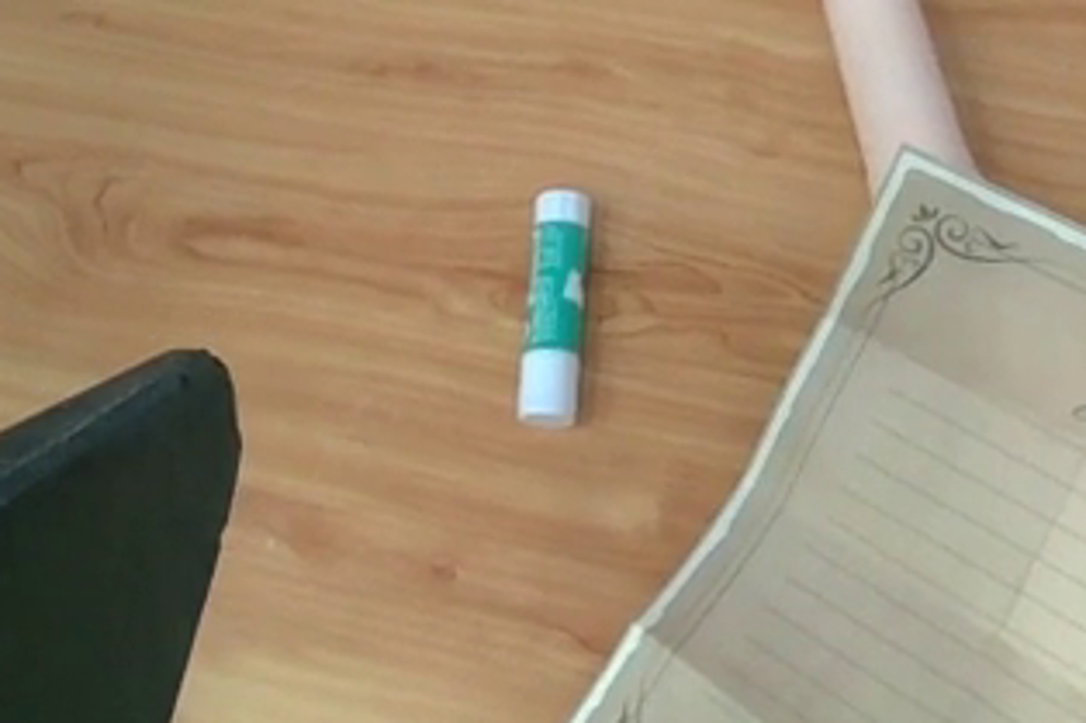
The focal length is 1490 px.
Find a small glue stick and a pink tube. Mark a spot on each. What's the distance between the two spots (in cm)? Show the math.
Small glue stick: pixel (548, 392), depth ≈ 49.6 cm
Pink tube: pixel (894, 88), depth ≈ 50.3 cm
Difference in the image plane ≈ 15.5 cm
Depth difference = 50.3 - 49.6 = 0.7 cm
Straight-line distance = sqrt(difference in the image plane^2 + depth difference^2) = sqrt(15.5^2 + 0.7^2) = 15.5 cm
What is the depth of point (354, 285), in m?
0.54
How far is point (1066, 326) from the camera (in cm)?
45.3
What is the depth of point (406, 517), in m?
0.51
